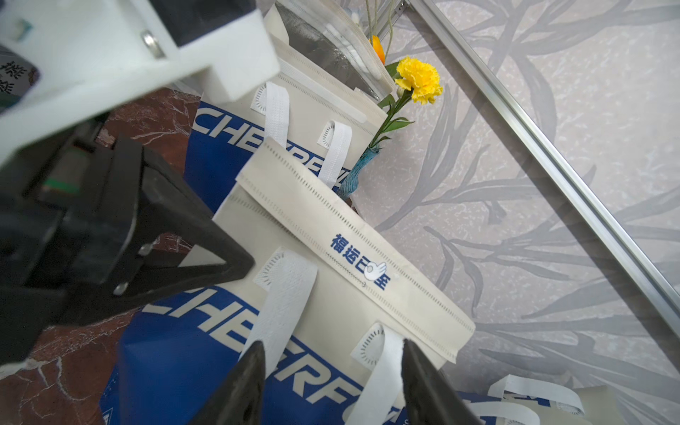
Prompt: Along the tool's pointing axis, how far past the tip is the white strap at (294, 278), in inches?
Response: 1.9 in

Prompt: Should the jaws be shifted right to match up with the white strap at (294, 278)?
Response: no

